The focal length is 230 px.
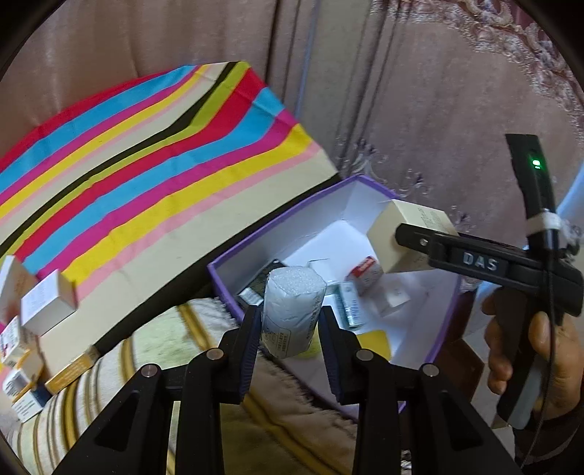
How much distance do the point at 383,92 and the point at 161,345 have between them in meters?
0.993

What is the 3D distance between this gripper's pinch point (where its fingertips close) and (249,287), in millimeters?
171

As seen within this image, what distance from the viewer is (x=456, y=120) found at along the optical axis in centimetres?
53.4

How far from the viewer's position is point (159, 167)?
1.075ft

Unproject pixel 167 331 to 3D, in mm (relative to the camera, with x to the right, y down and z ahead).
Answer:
(-99, 64, 159)

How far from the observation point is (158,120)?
419mm

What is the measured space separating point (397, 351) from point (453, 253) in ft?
0.852

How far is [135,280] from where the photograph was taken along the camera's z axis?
20.4 cm

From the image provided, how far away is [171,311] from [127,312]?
0.051m

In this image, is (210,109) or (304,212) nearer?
(304,212)

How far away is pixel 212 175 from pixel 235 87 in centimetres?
23.9

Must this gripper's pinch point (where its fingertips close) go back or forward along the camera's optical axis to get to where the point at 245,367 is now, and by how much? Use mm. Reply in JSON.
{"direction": "back", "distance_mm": 54}

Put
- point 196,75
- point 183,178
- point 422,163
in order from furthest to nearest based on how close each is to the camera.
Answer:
1. point 422,163
2. point 196,75
3. point 183,178

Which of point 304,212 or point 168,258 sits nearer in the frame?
point 168,258

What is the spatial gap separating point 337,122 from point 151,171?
2.789 feet

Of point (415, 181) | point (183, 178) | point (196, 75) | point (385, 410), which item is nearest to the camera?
point (385, 410)

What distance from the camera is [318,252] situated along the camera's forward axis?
39.0 centimetres

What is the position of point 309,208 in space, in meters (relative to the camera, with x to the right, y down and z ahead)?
(0.031, -0.064, 0.318)

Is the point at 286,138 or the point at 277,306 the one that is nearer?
the point at 277,306

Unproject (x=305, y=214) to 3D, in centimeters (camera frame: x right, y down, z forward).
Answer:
(2.5, -5.5, 32.1)

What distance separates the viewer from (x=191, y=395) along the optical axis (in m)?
0.054

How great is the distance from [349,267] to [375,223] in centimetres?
18.6

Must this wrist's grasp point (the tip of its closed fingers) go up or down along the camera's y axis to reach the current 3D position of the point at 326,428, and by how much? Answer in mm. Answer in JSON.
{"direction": "down", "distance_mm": 77}

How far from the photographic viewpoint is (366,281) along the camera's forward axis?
1.091 feet

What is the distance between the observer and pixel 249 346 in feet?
0.289

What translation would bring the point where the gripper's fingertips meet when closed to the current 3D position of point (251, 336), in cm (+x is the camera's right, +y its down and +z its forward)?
(-1.6, 0.2, -3.7)

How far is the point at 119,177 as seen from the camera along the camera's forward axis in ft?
1.008
